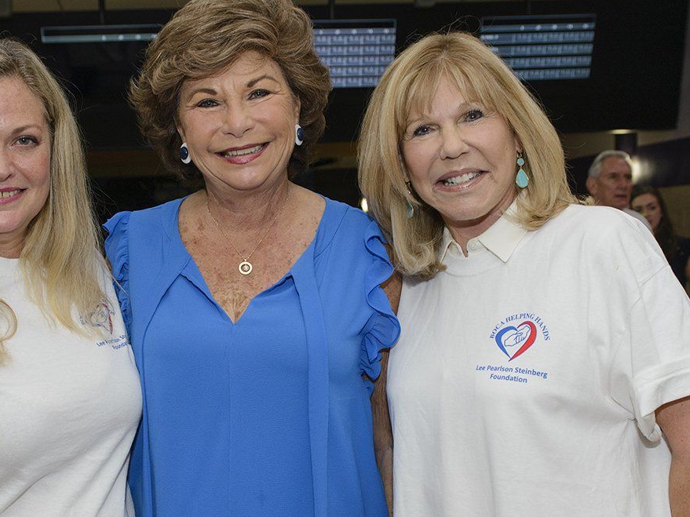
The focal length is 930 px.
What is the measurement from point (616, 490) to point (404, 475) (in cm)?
29

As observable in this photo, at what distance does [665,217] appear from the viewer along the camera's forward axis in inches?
192

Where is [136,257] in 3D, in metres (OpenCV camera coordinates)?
(-0.33, 0.00, 1.46)

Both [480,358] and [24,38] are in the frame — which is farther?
[24,38]

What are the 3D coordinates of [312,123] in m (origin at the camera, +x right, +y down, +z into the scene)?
(-0.06, -0.23, 1.62)

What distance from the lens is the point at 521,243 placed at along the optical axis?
137 centimetres

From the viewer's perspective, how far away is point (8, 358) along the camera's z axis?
3.96 feet

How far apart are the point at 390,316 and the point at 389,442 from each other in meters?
0.22

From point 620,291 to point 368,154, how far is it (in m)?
0.45

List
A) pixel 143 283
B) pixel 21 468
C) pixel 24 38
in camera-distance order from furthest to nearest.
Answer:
pixel 24 38
pixel 143 283
pixel 21 468

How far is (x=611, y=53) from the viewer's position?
686 cm

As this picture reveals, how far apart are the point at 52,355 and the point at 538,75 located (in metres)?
5.51

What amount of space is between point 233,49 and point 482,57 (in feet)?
1.21

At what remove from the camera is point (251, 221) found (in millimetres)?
1487

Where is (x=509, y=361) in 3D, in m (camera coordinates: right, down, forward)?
(0.22, 0.14, 1.29)

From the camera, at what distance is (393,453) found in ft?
4.62

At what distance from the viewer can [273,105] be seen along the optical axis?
145 cm

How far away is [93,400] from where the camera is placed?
4.08 ft

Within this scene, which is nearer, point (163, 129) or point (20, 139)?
point (20, 139)

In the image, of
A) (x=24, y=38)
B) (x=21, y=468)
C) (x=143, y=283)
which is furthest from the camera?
(x=24, y=38)

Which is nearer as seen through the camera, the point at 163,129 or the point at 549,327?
the point at 549,327

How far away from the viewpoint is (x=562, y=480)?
1.26 meters

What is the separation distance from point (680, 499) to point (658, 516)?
0.04 meters
